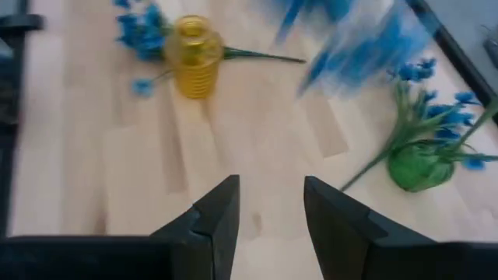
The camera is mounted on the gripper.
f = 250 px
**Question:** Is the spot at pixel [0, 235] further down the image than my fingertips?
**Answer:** Yes.

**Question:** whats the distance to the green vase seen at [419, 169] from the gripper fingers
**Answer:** 0.299 metres.

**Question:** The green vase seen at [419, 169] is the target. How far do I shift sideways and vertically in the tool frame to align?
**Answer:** Right: 0.207 metres, then down: 0.093 metres.

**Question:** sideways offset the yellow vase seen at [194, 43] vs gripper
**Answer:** Left: 0.074 metres.

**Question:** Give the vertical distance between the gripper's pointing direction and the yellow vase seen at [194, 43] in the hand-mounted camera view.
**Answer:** Up: 0.059 metres.

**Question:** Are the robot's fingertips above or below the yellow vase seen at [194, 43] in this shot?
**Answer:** Below.

